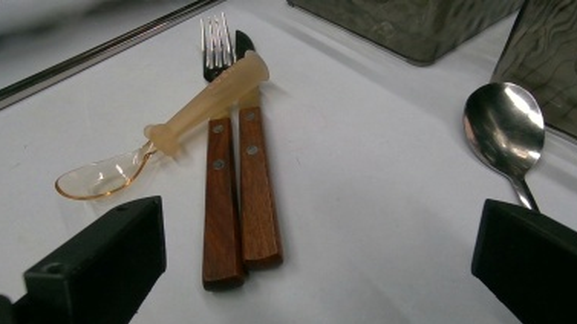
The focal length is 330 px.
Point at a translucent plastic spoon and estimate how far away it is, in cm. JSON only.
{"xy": [88, 184], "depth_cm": 16.4}
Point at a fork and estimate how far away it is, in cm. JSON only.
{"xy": [222, 269], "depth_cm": 12.9}
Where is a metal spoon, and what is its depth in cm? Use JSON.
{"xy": [502, 118], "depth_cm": 16.0}
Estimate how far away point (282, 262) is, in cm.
13.5
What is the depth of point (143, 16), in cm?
30.3
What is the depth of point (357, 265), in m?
0.14
